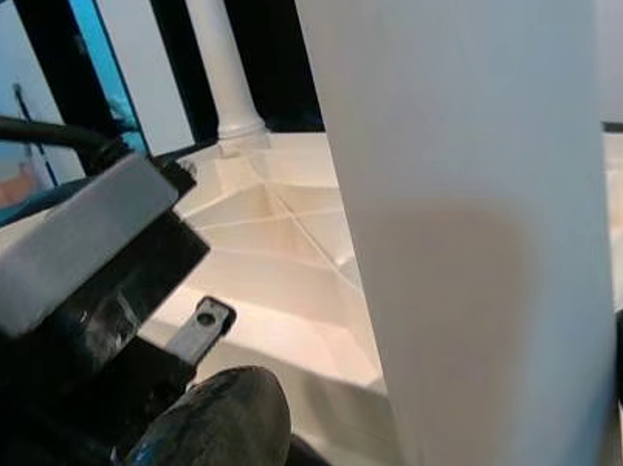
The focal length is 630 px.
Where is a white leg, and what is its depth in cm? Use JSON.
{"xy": [453, 34], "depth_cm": 7.0}
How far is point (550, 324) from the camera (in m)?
0.082
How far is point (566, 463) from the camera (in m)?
0.088
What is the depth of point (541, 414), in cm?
8.4
